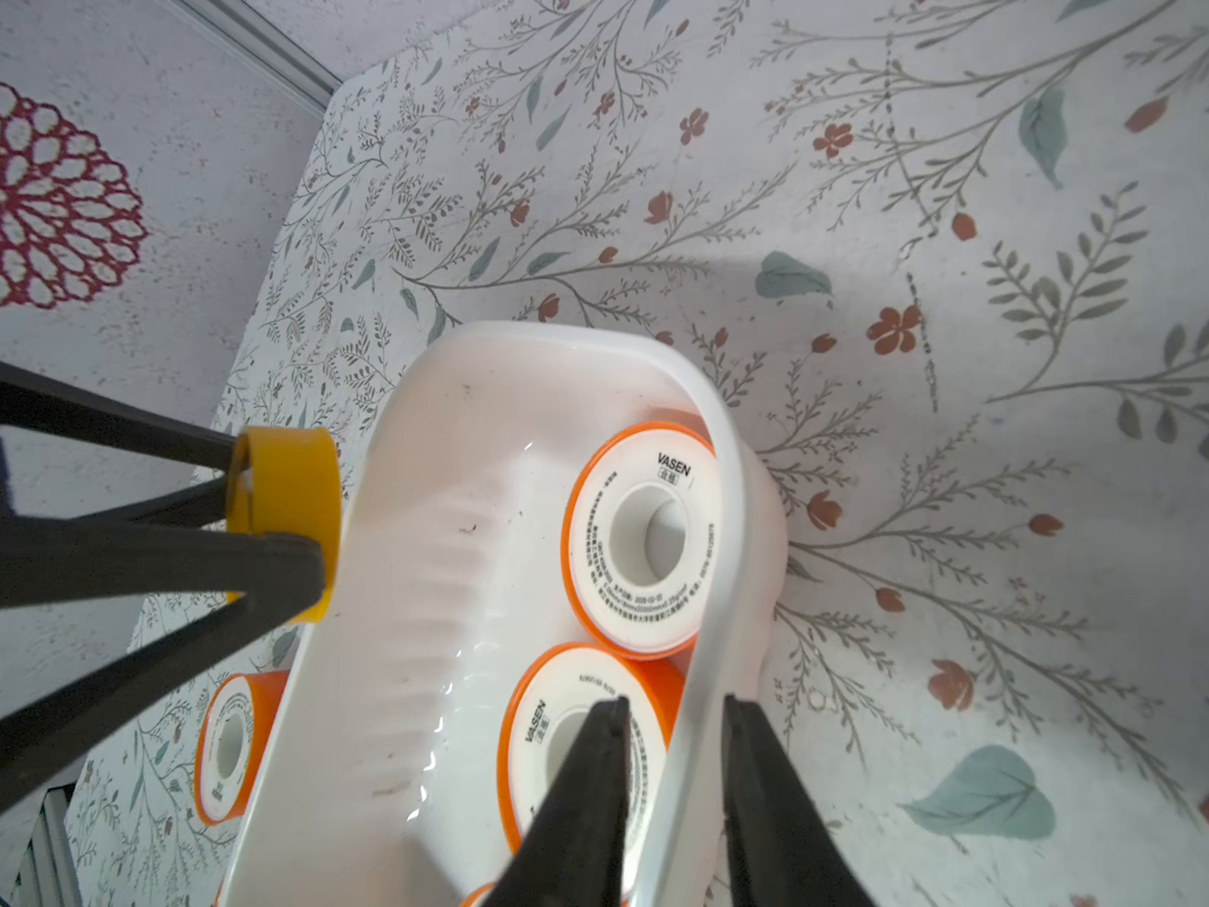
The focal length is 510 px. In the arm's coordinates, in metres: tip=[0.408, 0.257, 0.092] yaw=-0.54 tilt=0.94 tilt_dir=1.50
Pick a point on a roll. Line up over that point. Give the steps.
Roll: at (641, 518)
Going straight down, the gripper lands at: (806, 696)
Gap right in the image ≈ -0.049 m
Gap up in the image ≈ 0.053 m
Image right, in the arm's axes = (cos(yaw), sin(yaw)) = (cos(-0.54), sin(-0.54)) = (0.858, -0.514)
Image up, in the arm's axes = (-sin(yaw), cos(yaw)) = (0.514, 0.858)
Move = gap right · image right + gap up · image up = -0.049 · (0.858, -0.514) + 0.053 · (0.514, 0.858) = (-0.015, 0.071) m
Goal = tip + move = (0.408, 0.257) + (-0.015, 0.071) = (0.393, 0.328) m
Distance to move = √((-0.015)² + 0.071²) = 0.073 m
Lined up before moving (within 0.02 m)? 0.073 ≥ 0.02, so no
